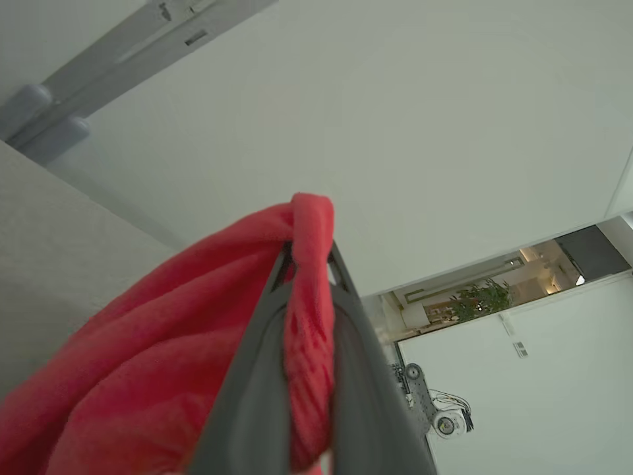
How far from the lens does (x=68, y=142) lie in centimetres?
52.2

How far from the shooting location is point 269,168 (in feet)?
2.134

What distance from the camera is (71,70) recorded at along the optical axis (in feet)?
1.454

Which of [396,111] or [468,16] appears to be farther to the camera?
[396,111]

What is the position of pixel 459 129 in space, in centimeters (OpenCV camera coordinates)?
(27.0, -20.5, 61.0)

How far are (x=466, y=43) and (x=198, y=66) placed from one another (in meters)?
0.419

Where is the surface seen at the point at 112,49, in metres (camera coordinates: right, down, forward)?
(-0.296, -0.274, 0.433)

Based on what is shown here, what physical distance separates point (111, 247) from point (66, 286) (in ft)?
0.244

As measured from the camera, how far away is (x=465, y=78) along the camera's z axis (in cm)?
53.4

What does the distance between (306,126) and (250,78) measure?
0.132 meters

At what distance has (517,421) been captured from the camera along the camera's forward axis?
9.790 ft

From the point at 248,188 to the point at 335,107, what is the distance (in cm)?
24.8

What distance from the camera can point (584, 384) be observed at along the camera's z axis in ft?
9.479

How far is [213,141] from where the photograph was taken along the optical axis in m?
0.583

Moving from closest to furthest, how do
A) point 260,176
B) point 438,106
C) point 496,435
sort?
1. point 438,106
2. point 260,176
3. point 496,435

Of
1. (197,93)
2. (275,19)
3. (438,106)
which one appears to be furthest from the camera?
(438,106)

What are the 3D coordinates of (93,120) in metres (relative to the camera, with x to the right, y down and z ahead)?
(-0.376, -0.198, 0.508)

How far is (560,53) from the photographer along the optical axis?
490 millimetres

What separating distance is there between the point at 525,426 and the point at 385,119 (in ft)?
11.508

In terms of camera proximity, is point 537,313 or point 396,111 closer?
point 396,111

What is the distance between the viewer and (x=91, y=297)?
11.07 inches

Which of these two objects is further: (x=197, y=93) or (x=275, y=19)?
(x=197, y=93)

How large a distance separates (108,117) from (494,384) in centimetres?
371.2
